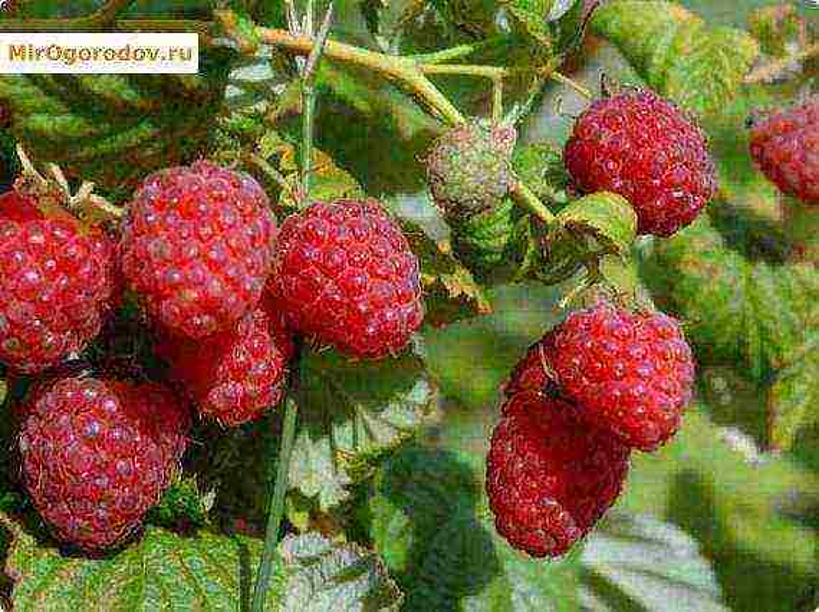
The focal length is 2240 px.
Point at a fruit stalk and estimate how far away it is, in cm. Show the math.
Location: (404, 78)
Endpoints: (217, 12), (553, 216)
Size in pixels = sqrt((553 - 217)^2 + (216 - 12)^2) = 393 px
Real size: about 5.8 cm
Distance from the camera = focal length * real size / size in pixels = 2240 * 5.8 / 393 = 33.1 cm
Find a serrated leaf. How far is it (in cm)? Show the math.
Location: (734, 300)
Endpoints: (654, 250), (802, 344)
Size in pixels = sqrt((802 - 654)^2 + (344 - 250)^2) = 175 px
Real size: about 3.2 cm
Distance from the camera = focal length * real size / size in pixels = 2240 * 3.2 / 175 = 41.0 cm
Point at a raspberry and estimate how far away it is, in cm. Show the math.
Location: (199, 247)
Endpoints: (188, 335), (207, 163)
Size in pixels = sqrt((207 - 188)^2 + (335 - 163)^2) = 173 px
Real size: about 2.2 cm
Distance from the camera = focal length * real size / size in pixels = 2240 * 2.2 / 173 = 28.5 cm
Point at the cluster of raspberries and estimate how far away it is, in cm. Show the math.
Location: (584, 421)
Endpoints: (509, 542), (655, 312)
Size in pixels = sqrt((655 - 509)^2 + (542 - 312)^2) = 272 px
Real size: about 3.9 cm
Distance from the camera = focal length * real size / size in pixels = 2240 * 3.9 / 272 = 32.1 cm
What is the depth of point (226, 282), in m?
0.28
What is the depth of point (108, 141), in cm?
30.4
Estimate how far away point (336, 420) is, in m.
0.35
